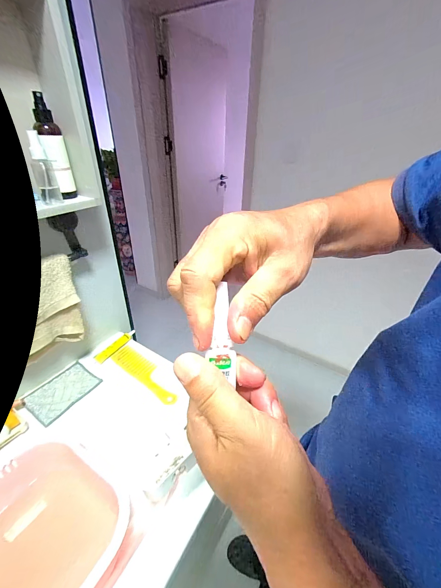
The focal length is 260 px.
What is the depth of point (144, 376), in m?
0.67
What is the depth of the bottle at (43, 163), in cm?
45.3
